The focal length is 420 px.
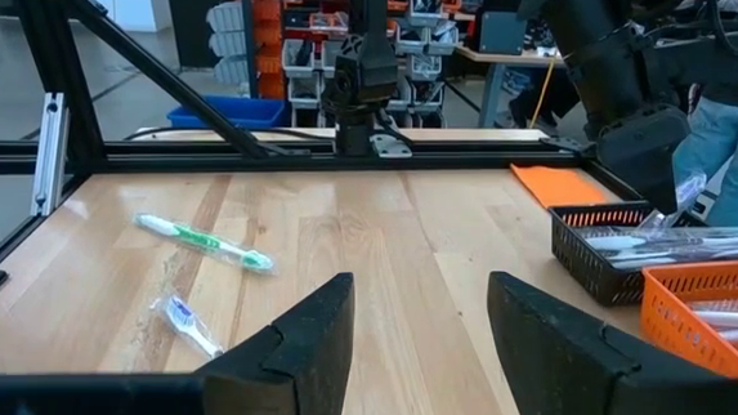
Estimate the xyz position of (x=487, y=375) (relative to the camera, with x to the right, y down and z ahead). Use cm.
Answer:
(8.8, 12.5, 30.4)

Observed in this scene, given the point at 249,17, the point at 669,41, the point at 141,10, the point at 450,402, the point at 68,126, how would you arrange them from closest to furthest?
the point at 450,402 < the point at 669,41 < the point at 68,126 < the point at 249,17 < the point at 141,10

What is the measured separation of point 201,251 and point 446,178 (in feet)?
1.126

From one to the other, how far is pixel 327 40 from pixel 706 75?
193.5 cm

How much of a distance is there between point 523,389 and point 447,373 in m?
0.239

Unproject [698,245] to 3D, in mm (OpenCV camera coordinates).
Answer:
(299, 34, 365)

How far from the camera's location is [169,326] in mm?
334

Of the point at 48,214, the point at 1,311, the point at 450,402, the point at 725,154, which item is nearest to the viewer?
the point at 450,402

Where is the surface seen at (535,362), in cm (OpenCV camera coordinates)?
(3.2, 3.0, 7.9)

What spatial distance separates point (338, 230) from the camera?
1.541 feet

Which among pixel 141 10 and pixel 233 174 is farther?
pixel 141 10

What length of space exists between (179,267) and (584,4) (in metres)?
0.416

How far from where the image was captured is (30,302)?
1.155 ft

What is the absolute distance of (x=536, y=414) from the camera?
0.078m

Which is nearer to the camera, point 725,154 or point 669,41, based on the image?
point 669,41

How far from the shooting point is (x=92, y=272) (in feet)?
1.273

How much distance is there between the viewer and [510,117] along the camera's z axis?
9.442ft

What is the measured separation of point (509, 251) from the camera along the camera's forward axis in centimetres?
44.4

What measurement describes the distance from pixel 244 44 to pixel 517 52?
1.462 metres

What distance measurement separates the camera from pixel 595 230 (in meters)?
0.402

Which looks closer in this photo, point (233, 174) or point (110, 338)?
point (110, 338)

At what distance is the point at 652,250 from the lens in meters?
0.367

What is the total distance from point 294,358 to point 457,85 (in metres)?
3.810
